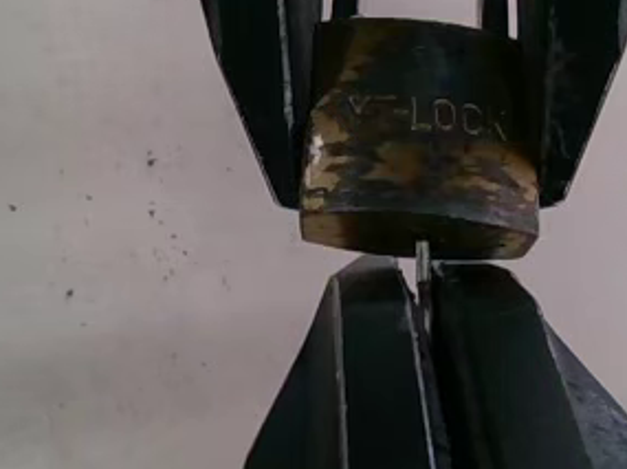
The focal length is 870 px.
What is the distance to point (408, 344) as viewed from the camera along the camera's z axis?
0.240 feet

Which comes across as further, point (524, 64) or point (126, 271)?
point (126, 271)

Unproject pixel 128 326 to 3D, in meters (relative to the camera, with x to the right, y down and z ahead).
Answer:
(-0.033, 0.016, 0.154)

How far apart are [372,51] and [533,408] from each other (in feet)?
0.127

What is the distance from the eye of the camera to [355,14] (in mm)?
94

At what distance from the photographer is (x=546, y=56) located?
0.082 m

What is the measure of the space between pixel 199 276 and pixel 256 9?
88 mm

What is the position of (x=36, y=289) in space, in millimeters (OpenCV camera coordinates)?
(-48, 10, 150)

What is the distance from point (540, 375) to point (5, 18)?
0.135 m

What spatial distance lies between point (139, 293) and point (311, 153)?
8.0 cm

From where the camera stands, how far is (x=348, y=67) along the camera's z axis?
8.6 cm

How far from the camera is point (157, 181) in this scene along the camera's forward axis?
0.166 meters

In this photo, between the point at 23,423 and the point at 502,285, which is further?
the point at 23,423

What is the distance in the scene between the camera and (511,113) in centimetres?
8.7

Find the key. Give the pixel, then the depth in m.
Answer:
[425,260], 0.086 m

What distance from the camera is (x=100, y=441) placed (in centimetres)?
14.4

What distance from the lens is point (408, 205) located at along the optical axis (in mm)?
82
